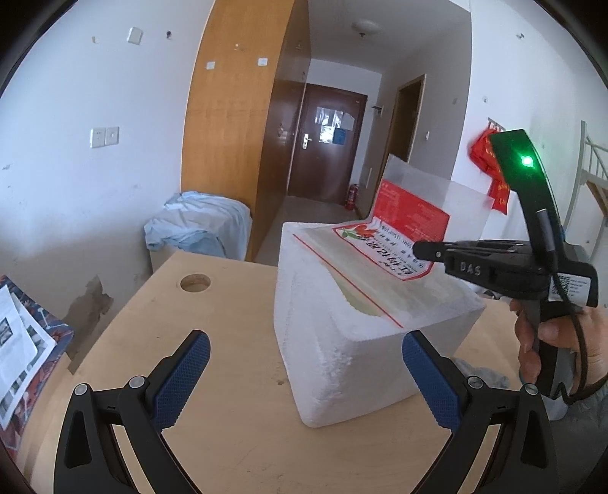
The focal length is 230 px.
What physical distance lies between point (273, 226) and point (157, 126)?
69.59 inches

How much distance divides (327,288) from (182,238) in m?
1.125

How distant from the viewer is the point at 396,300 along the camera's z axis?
0.163 meters

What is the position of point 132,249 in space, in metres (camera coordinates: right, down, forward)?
(-0.945, -0.081, 1.022)

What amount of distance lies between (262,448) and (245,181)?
4.902 ft

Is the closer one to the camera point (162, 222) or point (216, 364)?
point (216, 364)

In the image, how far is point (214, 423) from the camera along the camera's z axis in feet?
0.614

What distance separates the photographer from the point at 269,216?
2349mm

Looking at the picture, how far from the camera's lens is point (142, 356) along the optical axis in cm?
23.1

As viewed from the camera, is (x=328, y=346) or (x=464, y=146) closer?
(x=328, y=346)

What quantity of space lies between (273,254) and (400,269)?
1.896m

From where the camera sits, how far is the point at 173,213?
119.9 centimetres

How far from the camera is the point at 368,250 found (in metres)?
0.223

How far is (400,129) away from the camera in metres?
2.266

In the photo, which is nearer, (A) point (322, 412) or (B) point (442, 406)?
(B) point (442, 406)

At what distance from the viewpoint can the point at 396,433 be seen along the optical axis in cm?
20.2

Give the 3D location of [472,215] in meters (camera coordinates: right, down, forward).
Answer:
(0.140, -0.041, 0.156)

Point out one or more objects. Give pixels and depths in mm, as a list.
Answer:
- red label (403,236): 221 mm
- cloth-covered box (201,228): 1104 mm
- wooden table (216,341): 287 mm
- white foam box (342,334): 132 mm
